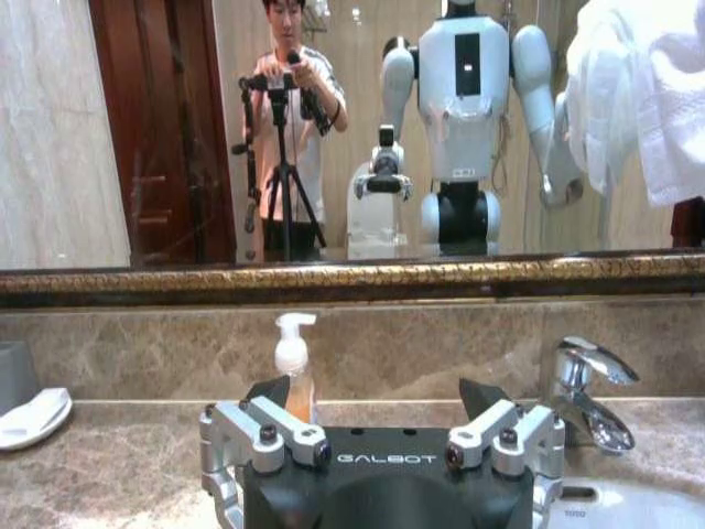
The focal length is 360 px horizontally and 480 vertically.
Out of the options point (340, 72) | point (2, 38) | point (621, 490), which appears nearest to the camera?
point (621, 490)

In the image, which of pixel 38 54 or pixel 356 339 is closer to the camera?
pixel 356 339

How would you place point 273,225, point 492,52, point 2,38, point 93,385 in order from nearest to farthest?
point 93,385 < point 2,38 < point 492,52 < point 273,225

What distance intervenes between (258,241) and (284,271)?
48.74 inches

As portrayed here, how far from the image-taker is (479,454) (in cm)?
11.6

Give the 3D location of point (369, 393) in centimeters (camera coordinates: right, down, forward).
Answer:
(1.9, 15.4, 57.4)

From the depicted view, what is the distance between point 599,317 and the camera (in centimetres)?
52.3

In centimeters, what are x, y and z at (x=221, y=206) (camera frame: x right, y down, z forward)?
(-74.3, -24.6, 194.3)

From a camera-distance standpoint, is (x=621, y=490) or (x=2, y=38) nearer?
(x=621, y=490)

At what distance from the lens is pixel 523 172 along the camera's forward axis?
2690mm

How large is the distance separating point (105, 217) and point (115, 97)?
28.3 cm

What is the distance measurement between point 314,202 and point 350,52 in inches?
54.47

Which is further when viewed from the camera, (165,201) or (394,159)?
(165,201)

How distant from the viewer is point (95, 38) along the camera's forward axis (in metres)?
1.093

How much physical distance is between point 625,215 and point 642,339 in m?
1.785

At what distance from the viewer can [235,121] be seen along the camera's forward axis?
6.205 feet

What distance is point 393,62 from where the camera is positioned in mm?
1121

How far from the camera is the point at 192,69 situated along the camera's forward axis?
180.7cm

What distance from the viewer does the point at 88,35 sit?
1.071 m

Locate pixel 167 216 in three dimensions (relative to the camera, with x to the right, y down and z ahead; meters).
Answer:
(-1.033, -0.204, 1.928)

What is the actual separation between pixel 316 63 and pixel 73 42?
82.5 centimetres

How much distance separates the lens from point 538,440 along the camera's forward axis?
12.6 cm

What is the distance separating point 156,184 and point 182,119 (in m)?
0.298
